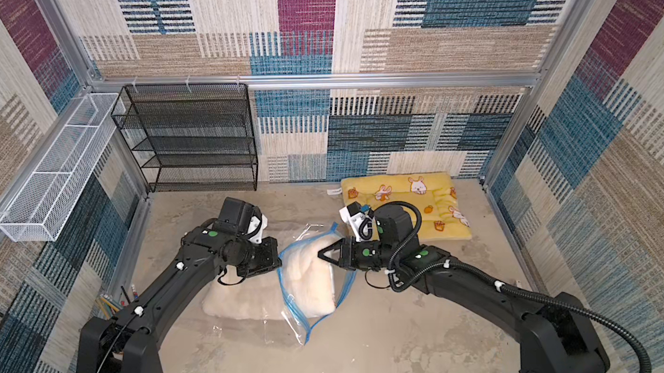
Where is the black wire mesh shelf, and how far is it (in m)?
(184, 137), 1.108 m
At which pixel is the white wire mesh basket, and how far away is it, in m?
(43, 206), 0.719 m
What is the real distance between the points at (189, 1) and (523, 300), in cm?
88.1
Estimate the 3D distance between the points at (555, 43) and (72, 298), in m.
1.34
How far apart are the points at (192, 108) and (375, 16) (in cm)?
55.2
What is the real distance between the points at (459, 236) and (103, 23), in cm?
108.2
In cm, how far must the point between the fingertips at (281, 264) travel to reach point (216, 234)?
26.0
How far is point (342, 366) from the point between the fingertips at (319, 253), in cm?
27.8
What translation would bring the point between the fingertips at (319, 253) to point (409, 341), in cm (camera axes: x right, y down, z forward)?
22.7, 22.3, 6.5
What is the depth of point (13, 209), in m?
0.66
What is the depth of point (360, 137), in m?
1.14
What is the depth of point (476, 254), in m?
1.05
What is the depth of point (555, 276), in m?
0.95
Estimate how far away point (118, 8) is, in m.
0.81
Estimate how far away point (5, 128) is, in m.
0.69
